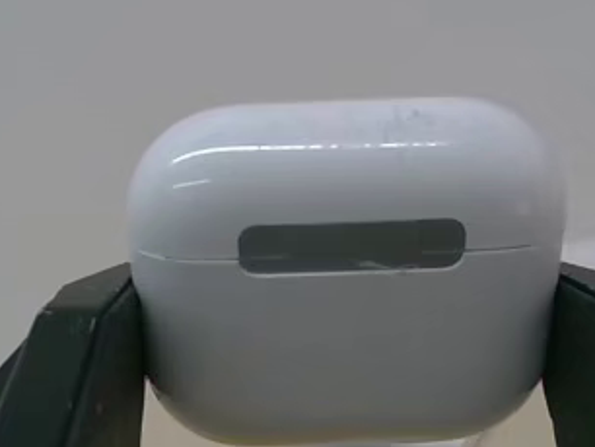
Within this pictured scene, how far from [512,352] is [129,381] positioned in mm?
44

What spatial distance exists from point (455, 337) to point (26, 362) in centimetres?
4.7

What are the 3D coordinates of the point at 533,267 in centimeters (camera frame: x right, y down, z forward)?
(2.6, 0.5, 8.6)

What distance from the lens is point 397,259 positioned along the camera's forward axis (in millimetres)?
85

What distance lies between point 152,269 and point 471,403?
1.59 inches

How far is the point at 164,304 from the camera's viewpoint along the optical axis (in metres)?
0.086

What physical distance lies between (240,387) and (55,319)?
0.024 meters

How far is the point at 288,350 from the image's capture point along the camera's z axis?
88 millimetres

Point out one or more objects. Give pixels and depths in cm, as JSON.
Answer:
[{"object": "closed white case", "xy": [343, 265], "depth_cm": 8.5}]

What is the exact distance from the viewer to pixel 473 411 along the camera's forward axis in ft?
0.297

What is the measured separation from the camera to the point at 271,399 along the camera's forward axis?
3.52 inches

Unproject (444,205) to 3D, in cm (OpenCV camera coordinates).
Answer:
(1.6, -0.2, 8.3)

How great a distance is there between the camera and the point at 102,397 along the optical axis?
70mm

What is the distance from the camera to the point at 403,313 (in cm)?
8.7

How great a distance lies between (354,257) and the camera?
0.278ft
